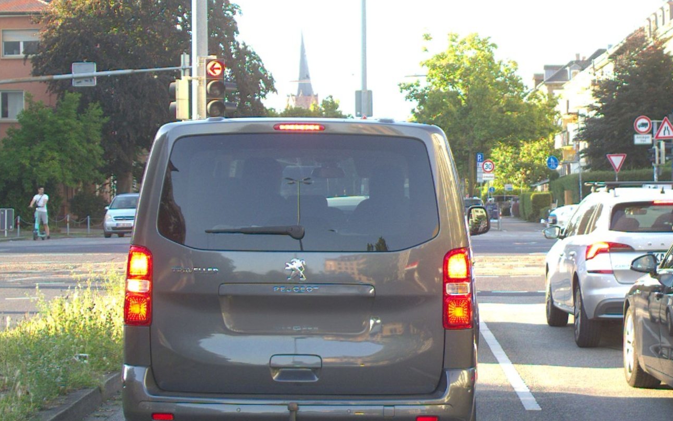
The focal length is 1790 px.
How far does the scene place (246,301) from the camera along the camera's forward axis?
894cm

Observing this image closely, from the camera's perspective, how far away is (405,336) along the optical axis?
8.94 metres

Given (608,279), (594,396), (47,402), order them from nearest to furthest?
(47,402)
(594,396)
(608,279)

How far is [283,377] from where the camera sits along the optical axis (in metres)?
8.98

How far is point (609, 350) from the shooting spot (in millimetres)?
17188

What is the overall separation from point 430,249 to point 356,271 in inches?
15.2

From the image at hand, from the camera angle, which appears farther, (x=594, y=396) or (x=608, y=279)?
(x=608, y=279)

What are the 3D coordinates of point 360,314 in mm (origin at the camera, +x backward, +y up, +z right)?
(-8979, -519, 121)

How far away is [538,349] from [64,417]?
23.1 feet

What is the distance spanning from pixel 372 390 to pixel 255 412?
0.59 metres

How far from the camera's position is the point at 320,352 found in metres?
8.93

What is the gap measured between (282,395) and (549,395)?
4.77 metres

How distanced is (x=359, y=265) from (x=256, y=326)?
1.94 feet

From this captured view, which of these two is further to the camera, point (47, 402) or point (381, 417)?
point (47, 402)

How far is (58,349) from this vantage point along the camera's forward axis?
14.1 metres

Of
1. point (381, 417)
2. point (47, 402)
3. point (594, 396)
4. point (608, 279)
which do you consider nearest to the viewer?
point (381, 417)

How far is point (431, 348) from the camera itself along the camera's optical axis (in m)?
8.95

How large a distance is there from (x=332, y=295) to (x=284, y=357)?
390mm

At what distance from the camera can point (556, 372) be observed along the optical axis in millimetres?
15192

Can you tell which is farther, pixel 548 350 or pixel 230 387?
pixel 548 350

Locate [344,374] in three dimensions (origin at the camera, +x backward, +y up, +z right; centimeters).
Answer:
(-893, -81, 4)

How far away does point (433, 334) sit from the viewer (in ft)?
29.3

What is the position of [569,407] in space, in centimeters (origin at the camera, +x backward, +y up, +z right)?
(-1266, -139, 165)
